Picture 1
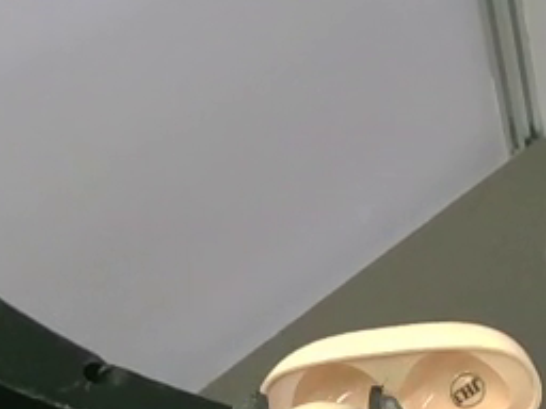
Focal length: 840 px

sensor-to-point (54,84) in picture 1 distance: 61.4 cm
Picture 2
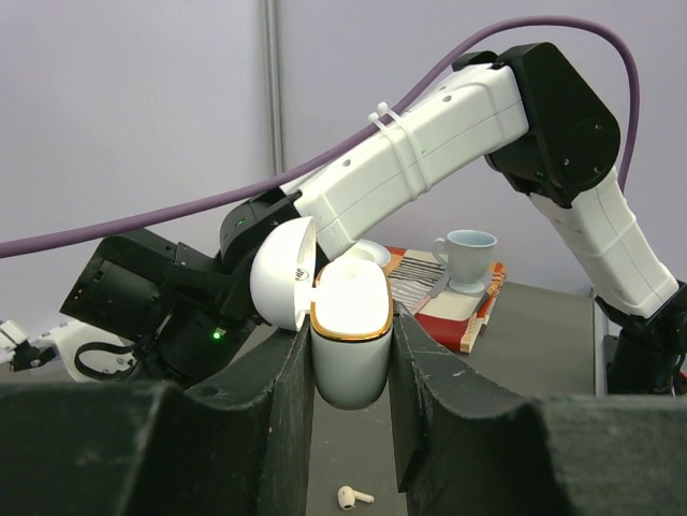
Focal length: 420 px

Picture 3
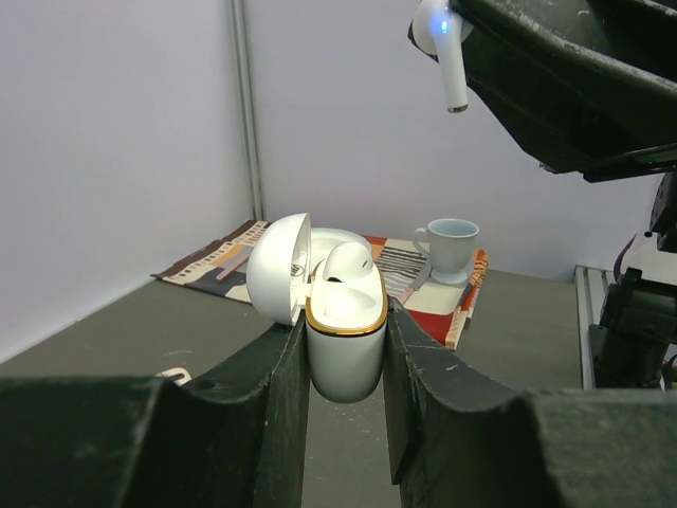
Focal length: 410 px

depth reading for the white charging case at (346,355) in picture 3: 10.7 cm
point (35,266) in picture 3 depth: 60.2 cm
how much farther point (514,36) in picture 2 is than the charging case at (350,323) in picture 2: 62.4 cm
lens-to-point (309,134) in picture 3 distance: 91.2 cm
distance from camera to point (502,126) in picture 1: 89.3 cm
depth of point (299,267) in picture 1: 77.4 cm
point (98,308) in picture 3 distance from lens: 68.7 cm
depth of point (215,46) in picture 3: 84.8 cm
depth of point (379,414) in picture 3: 46.6 cm
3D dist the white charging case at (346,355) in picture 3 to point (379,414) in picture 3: 39.3 cm
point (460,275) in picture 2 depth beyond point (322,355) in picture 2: 63.6 cm
